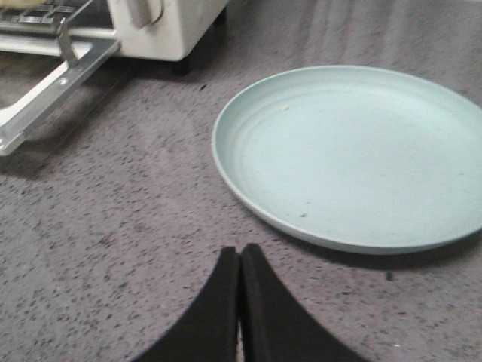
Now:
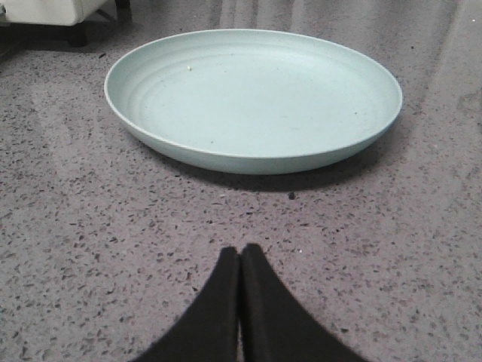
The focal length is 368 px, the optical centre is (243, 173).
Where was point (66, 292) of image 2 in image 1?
out of view
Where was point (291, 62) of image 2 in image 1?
[390, 103]
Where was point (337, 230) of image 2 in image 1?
[436, 324]
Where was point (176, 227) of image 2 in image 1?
hidden
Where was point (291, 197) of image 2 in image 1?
[388, 278]
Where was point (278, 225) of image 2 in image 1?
[374, 311]
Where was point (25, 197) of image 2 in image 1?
[146, 253]
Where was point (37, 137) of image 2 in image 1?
[151, 185]
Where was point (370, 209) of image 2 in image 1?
[472, 301]
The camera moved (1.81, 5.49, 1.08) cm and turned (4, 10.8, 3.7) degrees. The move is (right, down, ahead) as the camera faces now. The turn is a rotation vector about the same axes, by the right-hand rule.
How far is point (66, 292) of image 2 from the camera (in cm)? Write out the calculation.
In image 1: out of view, so can't triangulate
Depth: about 15.1 cm
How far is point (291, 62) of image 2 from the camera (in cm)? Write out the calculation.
In image 1: (390, 103)
Lens distortion: small
Corrected for the turn = (390, 103) rotated by (-4, -10.8, -3.7) degrees = (310, 126)
Shift in y = 126 - 62 = 64 px
Pixels from centre = 126 - 173 = -47 px
Depth = (focal length * move down - pixels from centre * move ahead) / shift = (368 * 5.49 - (-47) * 1.08) / 64 = (2020.32 - (-50.76)) / 64 = 2071.08 / 64 = 32.4 cm
